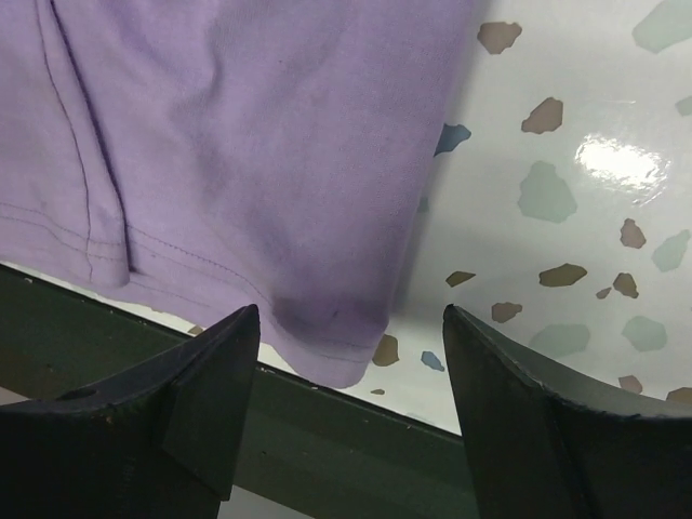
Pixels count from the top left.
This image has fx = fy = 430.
The range from the camera to the cloth @ (210, 157) is 14 cm.
The lateral correction needed for the cloth @ (210, 157) is to the left.
